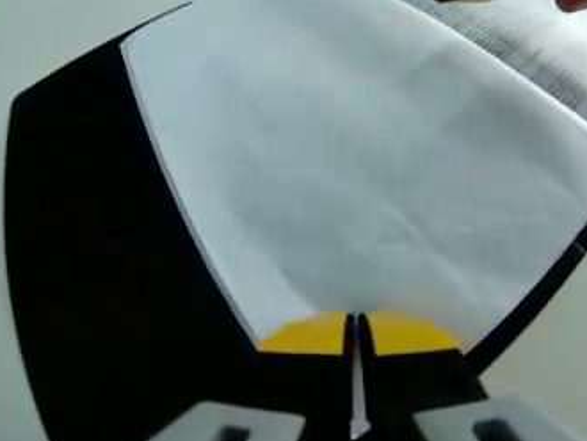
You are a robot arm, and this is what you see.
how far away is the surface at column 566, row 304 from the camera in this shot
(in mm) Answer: 117
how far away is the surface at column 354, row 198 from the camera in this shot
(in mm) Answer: 153
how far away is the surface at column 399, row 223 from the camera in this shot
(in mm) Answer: 144
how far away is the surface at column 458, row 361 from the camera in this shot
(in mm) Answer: 82
